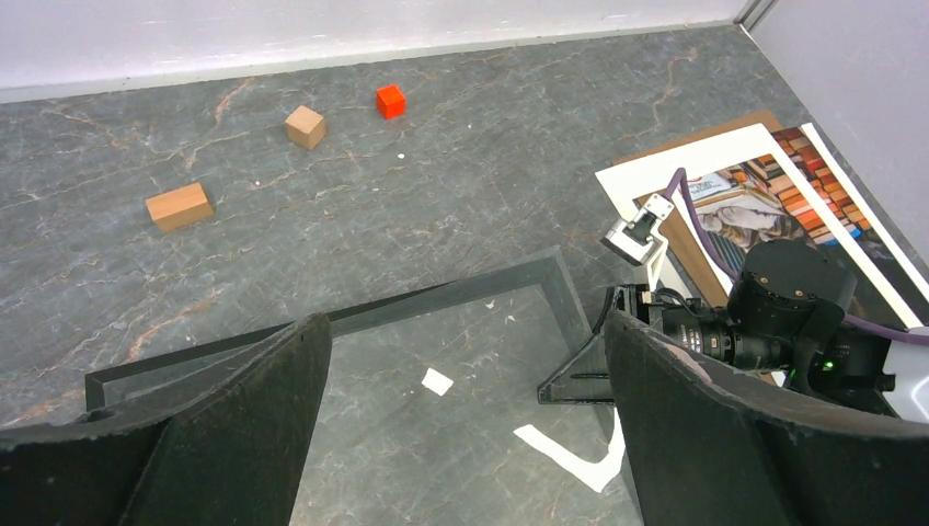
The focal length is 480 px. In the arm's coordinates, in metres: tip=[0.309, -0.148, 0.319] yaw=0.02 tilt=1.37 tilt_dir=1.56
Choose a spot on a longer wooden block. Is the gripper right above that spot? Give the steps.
Longer wooden block: at (179, 207)
Where the gripper would land: (409, 445)
Offset right in the image ~ -0.231 m
Offset up in the image ~ 0.203 m
Image right, in the arm's axes = (cos(yaw), sin(yaw)) = (cos(0.02), sin(0.02)) = (1.000, 0.020)
Image up, in the arm's axes = (-sin(yaw), cos(yaw)) = (-0.020, 1.000)
Move = offset right * image right + offset up * image up = -0.231 * (1.000, 0.020) + 0.203 * (-0.020, 1.000) = (-0.235, 0.198) m
New position = tip + move = (0.309, -0.148) + (-0.235, 0.198) = (0.074, 0.050) m
Length of the move = sqrt((-0.235)**2 + 0.198**2) = 0.307 m
Lined up (within 0.02 m)? 0.307 >= 0.02, so no
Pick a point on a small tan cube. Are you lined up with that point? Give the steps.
Small tan cube: at (305, 125)
Where the gripper would land: (409, 445)
Offset right in the image ~ -0.132 m
Offset up in the image ~ 0.314 m
Image right, in the arm's axes = (cos(yaw), sin(yaw)) = (cos(0.02), sin(0.02)) = (1.000, 0.020)
Image up, in the arm's axes = (-sin(yaw), cos(yaw)) = (-0.020, 1.000)
Move = offset right * image right + offset up * image up = -0.132 * (1.000, 0.020) + 0.314 * (-0.020, 1.000) = (-0.138, 0.311) m
New position = tip + move = (0.309, -0.148) + (-0.138, 0.311) = (0.171, 0.163) m
Length of the move = sqrt((-0.138)**2 + 0.311**2) = 0.340 m
Lined up (within 0.02 m)? 0.340 >= 0.02, so no
